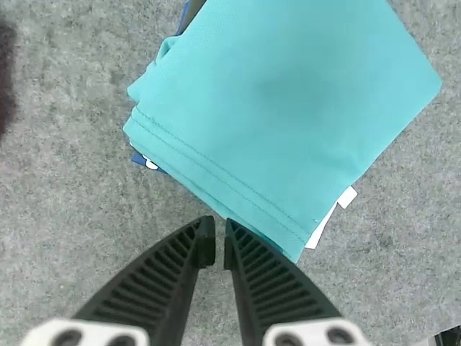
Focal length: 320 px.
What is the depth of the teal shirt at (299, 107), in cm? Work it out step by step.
Real span ≈ 14.0 cm
Edge pixels: (194, 18), (369, 166)
Span in the image = √((369 - 194)² + (166 - 18)²) = 229 px
Depth = focal length · real span / span in the image = 320 · 14.0 / 229 = 19.6 cm
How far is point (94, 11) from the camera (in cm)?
24.7
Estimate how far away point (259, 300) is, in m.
0.093
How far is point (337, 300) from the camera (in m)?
0.300
